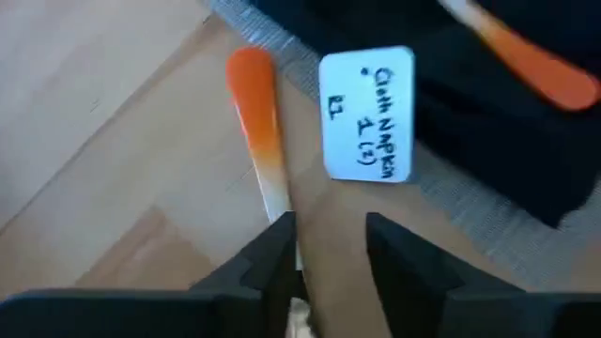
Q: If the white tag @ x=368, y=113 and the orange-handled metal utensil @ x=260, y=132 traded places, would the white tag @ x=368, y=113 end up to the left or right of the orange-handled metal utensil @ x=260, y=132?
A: left
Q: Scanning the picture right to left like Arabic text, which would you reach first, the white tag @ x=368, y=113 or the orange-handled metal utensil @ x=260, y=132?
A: the white tag
